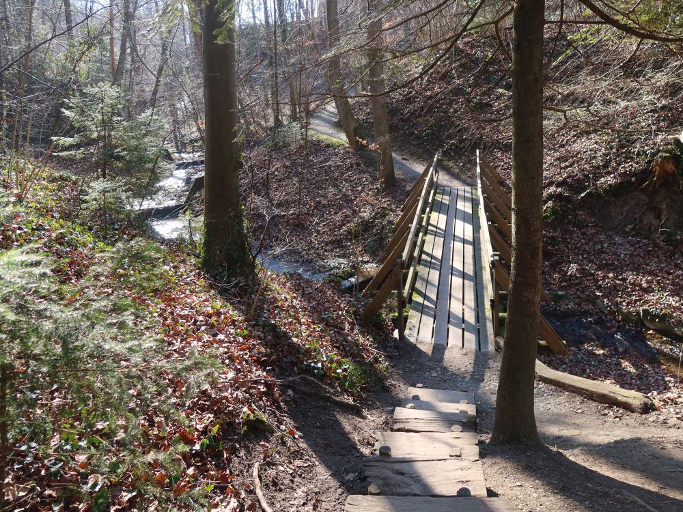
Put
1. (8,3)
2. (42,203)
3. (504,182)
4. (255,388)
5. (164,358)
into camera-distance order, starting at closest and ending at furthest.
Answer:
1. (164,358)
2. (255,388)
3. (42,203)
4. (504,182)
5. (8,3)

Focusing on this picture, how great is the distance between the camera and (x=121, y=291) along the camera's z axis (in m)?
4.85

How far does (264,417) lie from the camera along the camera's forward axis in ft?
15.7

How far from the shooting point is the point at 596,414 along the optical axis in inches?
256

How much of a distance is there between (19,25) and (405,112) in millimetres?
15243

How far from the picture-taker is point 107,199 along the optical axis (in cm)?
940

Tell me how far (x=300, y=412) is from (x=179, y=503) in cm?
284

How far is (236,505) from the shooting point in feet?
11.6

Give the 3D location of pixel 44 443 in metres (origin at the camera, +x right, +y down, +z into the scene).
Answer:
(-1.65, 1.04, 2.78)

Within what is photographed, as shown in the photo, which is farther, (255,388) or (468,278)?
(468,278)

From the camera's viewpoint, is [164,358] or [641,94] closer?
[164,358]

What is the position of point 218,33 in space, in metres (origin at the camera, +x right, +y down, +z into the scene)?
(-1.87, -3.40, 7.67)

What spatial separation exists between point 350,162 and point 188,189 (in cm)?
677

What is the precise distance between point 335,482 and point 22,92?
392 inches

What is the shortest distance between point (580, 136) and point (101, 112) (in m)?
13.0

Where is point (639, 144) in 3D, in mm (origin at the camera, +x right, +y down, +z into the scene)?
(7919, -2966, 13344)

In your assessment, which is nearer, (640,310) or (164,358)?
(164,358)

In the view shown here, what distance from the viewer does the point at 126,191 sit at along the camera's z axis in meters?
11.3

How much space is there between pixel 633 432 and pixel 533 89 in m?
4.13

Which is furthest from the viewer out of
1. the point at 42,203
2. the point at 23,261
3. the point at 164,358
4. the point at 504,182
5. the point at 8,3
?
the point at 8,3

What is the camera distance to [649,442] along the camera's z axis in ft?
17.1

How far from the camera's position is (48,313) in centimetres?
215

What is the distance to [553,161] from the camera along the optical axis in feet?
51.2
